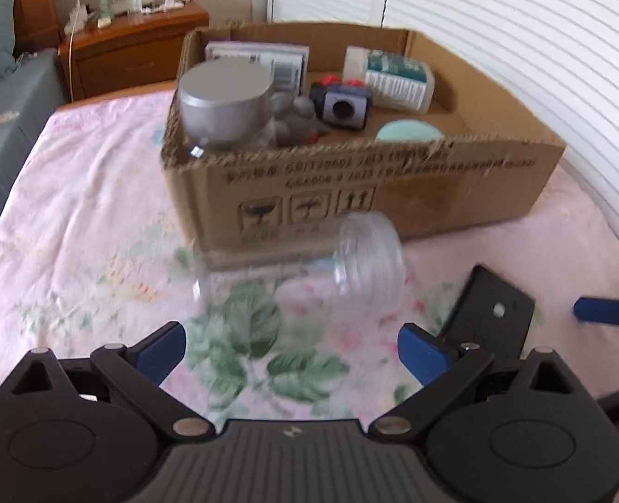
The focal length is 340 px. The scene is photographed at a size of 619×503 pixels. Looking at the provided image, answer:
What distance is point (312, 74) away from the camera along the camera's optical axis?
0.34 meters

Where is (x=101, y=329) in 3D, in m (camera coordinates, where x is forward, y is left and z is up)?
(0.159, 0.113, -0.043)

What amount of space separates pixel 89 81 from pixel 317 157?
1042mm

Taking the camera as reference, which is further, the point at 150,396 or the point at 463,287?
the point at 463,287

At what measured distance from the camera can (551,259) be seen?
0.714 ft

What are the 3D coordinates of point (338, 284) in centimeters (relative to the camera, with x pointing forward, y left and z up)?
(19.2, -1.6, -1.9)

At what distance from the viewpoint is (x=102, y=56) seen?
0.75 metres

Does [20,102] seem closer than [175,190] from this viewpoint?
No

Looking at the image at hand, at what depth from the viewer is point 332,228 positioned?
182mm

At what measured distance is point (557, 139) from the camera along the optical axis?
18.6cm

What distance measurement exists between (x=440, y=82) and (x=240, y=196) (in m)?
0.28

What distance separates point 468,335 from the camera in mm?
169

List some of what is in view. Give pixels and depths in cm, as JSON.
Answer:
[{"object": "silver lid", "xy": [227, 103], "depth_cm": 11.8}, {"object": "small dark cube", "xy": [342, 108], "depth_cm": 24.9}]

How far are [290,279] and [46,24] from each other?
4.026 feet

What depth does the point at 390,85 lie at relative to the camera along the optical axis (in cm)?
27.0

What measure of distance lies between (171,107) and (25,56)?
3.519 ft

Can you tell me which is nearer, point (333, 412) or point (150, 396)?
point (150, 396)

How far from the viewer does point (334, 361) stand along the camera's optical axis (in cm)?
16.4
